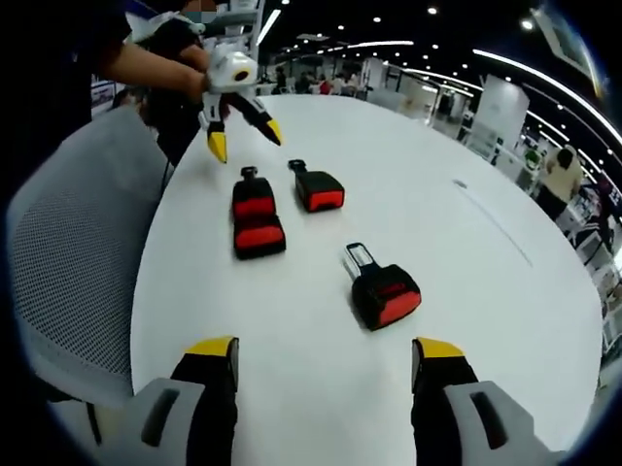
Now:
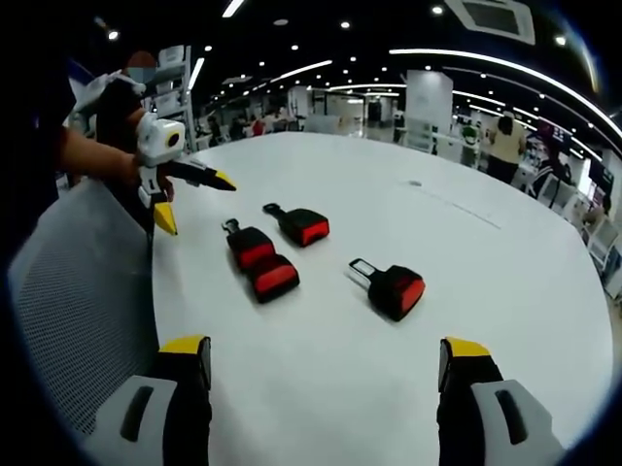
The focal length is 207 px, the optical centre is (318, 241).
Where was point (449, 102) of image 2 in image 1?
[521, 120]
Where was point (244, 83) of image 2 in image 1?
[320, 41]
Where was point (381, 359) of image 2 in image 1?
[331, 366]
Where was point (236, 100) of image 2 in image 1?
[309, 56]
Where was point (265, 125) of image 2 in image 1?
[333, 87]
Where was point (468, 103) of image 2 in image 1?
[539, 128]
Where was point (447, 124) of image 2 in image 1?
[513, 141]
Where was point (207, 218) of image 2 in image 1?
[235, 161]
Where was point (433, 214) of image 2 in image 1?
[468, 223]
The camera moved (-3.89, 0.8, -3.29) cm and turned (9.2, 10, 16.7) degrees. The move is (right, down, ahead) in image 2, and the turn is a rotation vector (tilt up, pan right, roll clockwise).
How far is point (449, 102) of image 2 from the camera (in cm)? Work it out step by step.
Same point in image 1: (521, 120)
Lens distortion: too large to triangulate
Depth ≈ 331.8 cm
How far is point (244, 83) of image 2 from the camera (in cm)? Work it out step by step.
Same point in image 1: (320, 41)
Lens distortion: too large to triangulate
Depth ≈ 454.8 cm
